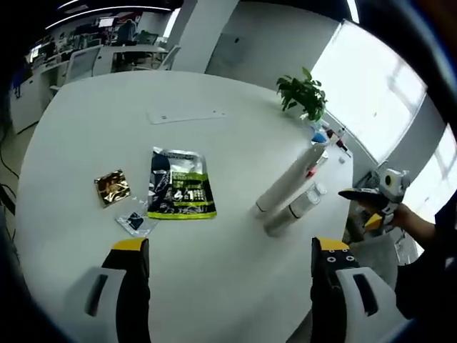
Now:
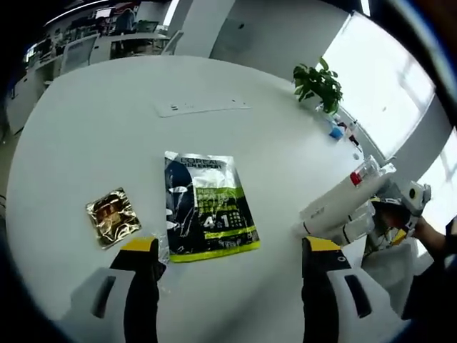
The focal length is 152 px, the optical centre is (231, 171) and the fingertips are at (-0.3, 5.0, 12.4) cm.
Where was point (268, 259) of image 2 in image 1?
[223, 227]
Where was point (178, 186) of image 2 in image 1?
[159, 169]
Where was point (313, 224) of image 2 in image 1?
[265, 204]
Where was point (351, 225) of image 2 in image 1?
[297, 202]
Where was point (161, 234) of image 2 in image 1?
[144, 200]
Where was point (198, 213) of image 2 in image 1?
[172, 188]
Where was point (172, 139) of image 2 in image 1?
[160, 140]
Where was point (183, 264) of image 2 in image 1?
[157, 220]
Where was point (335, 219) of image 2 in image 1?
[285, 200]
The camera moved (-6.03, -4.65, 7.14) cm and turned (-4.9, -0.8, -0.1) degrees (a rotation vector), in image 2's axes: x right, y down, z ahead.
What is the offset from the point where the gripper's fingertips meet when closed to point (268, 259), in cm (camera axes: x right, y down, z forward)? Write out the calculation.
In image 1: (223, 227)
Lens distortion: too large to triangulate
Depth by eye ≈ 18.3 cm
Right of the camera ≈ 5.2 cm
Down from the camera ≈ 12.3 cm
From the fingertips = (right, down, depth) − fingertips = (5.2, 12.3, 18.3) − (-0.3, 5.0, 12.4) = (5.5, 7.3, 5.9) cm
Between the fingers? no
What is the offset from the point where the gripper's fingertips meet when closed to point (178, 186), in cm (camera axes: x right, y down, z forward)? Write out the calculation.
In image 1: (159, 169)
Lens distortion: small
With the camera's turn undone = (159, 169) rotated by (4.9, 0.8, 0.1) degrees = (161, 156)
Parallax in y = 156 − 186 = -30 px
Pixels from centre = 156 − 171 = -15 px
Depth = (focal length × move down − pixels from centre × move ahead) / parallax = (152 × (-4.65) − (-15) × 7.14) / (-30) = (-706.8 − (-107.1)) / (-30) = -599.7 / (-30) = 20.0 cm
Right of the camera ≈ -7.4 cm
Down from the camera ≈ 2.1 cm
From the fingertips = (right, down, depth) − fingertips = (-7.4, 2.1, 20.0) − (-0.3, 5.0, 12.4) = (-7.1, -2.9, 7.6) cm
Between the fingers? no
